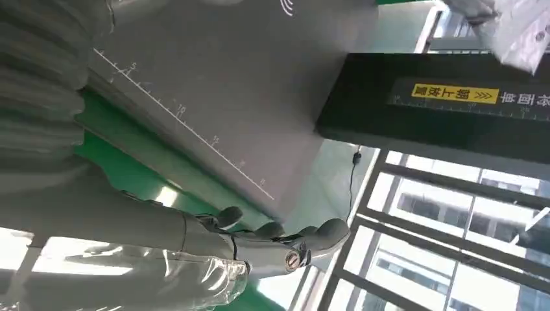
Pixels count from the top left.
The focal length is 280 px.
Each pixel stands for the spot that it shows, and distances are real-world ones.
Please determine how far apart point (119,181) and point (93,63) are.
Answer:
roughly 8.7 centimeters
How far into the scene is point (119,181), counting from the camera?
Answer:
roughly 21.1 centimeters
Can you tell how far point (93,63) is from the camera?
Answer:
roughly 16.7 centimeters
